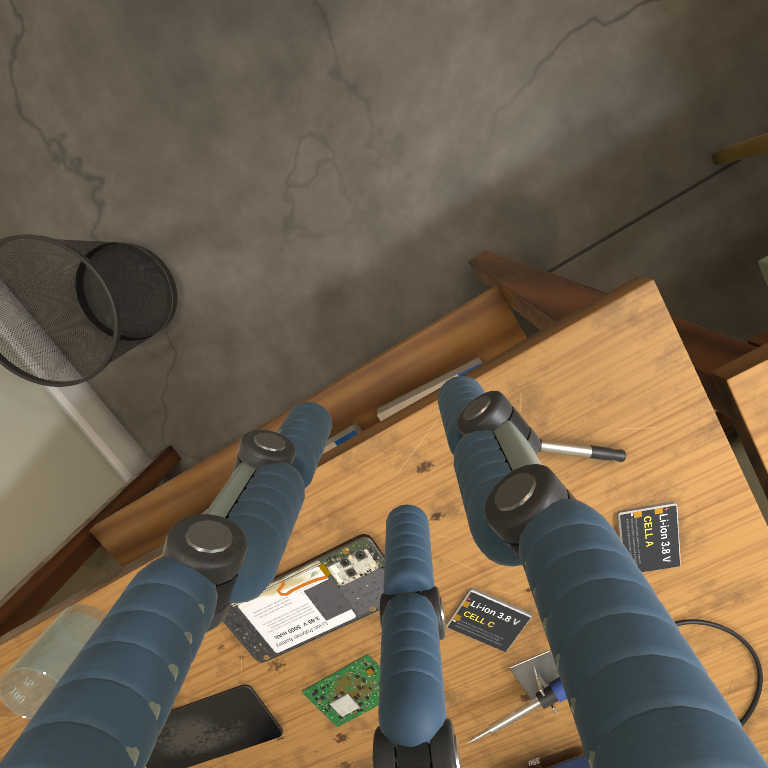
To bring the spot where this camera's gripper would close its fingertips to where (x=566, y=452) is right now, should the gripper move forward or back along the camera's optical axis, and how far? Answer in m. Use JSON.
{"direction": "forward", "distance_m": 0.209}

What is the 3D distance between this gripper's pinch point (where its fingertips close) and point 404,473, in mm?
235

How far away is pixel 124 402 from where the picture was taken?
47.42 inches

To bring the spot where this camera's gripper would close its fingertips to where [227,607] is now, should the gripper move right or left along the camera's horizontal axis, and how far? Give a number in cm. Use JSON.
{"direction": "left", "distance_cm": 3.3}

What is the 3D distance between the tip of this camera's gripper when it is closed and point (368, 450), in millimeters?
227

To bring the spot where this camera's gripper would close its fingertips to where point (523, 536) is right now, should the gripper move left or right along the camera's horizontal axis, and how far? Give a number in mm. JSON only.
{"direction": "right", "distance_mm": 20}

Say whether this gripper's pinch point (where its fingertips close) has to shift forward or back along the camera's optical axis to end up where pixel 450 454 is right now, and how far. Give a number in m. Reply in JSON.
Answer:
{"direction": "forward", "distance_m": 0.224}

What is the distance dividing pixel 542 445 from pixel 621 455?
6.0 centimetres

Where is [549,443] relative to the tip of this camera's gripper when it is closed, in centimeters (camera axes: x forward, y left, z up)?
(20.9, -12.2, -1.7)

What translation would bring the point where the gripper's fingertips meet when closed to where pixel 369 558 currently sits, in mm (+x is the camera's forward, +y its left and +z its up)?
(249, 15, -118)

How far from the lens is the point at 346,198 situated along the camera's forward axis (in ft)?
3.41

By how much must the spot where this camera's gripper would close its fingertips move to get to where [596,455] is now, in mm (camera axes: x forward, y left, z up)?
(208, -156, -26)

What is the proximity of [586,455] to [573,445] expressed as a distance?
12 mm

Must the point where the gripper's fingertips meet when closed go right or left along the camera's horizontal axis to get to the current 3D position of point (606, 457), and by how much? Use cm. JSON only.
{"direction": "right", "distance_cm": 16.4}

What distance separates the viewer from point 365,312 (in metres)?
1.11

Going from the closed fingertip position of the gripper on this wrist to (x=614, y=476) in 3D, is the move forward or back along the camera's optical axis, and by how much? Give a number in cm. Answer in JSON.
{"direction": "forward", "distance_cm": 22.4}

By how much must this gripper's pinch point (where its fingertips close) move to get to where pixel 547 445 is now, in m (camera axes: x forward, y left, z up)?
(0.209, -0.120, -0.019)

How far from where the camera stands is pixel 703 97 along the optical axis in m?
0.96

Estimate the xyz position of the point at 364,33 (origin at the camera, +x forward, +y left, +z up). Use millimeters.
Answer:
(946, 37, 665)
